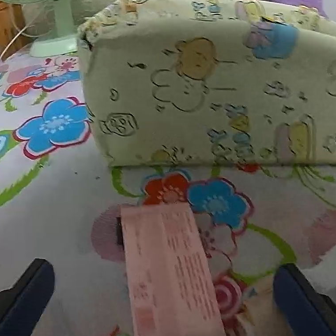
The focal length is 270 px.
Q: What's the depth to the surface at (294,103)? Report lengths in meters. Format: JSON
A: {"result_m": 0.147}
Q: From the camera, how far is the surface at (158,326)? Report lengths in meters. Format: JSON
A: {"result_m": 0.100}
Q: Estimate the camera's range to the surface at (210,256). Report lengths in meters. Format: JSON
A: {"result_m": 0.135}
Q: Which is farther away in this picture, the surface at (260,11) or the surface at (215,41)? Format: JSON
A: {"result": "surface at (260,11)"}
